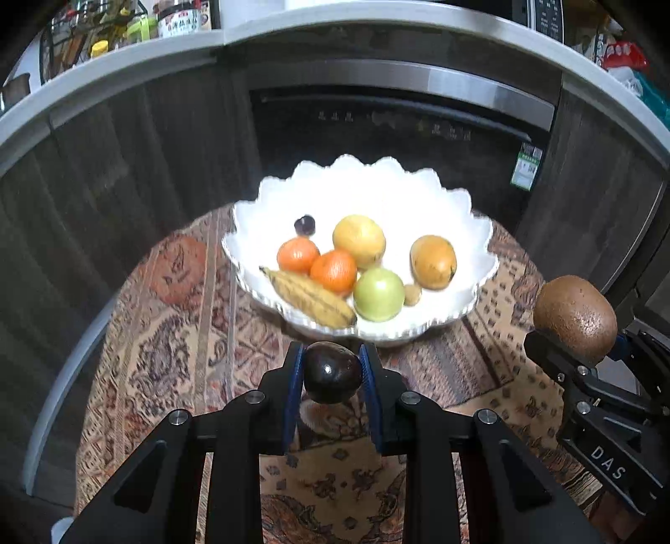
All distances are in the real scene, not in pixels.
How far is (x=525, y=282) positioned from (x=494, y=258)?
0.122 meters

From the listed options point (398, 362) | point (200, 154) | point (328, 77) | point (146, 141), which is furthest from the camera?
point (200, 154)

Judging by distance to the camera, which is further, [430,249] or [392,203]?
[392,203]

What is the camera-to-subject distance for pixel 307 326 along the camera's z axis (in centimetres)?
16.8

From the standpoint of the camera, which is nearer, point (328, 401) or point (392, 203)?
point (328, 401)

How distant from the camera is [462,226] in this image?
0.273 m

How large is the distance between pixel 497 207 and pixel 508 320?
0.935 feet

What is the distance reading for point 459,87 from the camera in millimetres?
283

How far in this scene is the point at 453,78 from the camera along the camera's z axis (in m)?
0.277

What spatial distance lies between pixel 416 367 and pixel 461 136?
1.262 ft

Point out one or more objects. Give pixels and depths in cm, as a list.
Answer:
- patterned woven tablecloth (176, 335): 24.1 cm
- scalloped white ceramic bowl (419, 201): 31.9 cm
- small dark glossy plum (333, 371): 10.6 cm

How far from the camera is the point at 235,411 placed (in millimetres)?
68

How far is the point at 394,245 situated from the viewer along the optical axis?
30.9 centimetres

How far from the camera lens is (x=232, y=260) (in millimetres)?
227

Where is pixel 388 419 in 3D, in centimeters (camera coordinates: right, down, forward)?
(1.8, 4.2, 7.0)

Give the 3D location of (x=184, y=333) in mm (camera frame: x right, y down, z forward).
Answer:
(-159, 54, 243)

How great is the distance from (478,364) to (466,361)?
0.013 meters

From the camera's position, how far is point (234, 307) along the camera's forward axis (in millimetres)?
267
